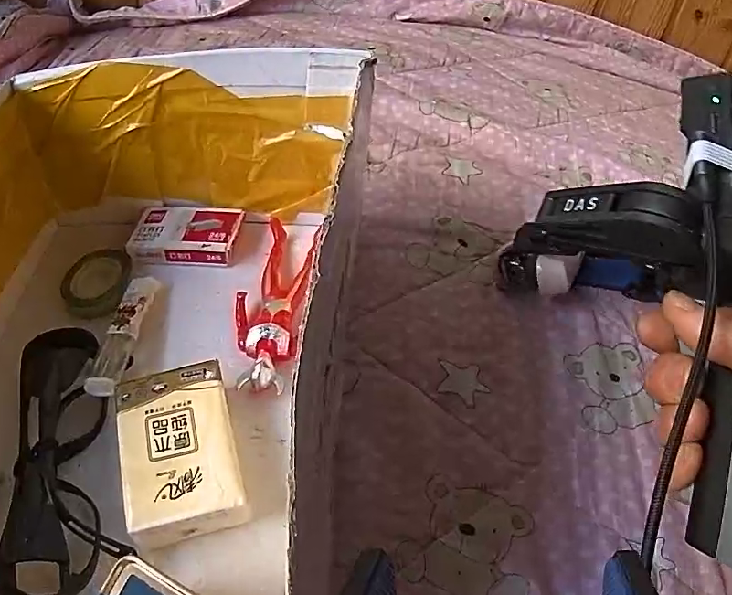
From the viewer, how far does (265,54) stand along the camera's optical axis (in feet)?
0.906

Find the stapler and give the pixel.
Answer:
[548, 270]

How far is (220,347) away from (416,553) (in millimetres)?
146

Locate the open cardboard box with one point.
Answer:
[315,383]

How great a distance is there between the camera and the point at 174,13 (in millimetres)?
578

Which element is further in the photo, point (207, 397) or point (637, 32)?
point (637, 32)

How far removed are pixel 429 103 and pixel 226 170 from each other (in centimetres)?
21.5

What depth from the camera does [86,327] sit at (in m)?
0.299

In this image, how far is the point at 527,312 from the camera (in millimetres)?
318

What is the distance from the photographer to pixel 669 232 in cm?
16.4

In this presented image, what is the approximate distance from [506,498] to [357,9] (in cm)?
55.9

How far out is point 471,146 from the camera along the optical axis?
43.0 cm

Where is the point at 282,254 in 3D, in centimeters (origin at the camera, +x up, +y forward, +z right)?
(2.6, 33.3, -5.0)

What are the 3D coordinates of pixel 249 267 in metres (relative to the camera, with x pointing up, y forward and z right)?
(0.019, 0.328, -0.069)

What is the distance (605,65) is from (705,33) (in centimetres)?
14.7

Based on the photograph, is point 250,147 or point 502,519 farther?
point 250,147

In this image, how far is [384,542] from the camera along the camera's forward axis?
0.224 metres

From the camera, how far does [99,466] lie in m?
0.244

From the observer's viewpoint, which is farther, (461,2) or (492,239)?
(461,2)
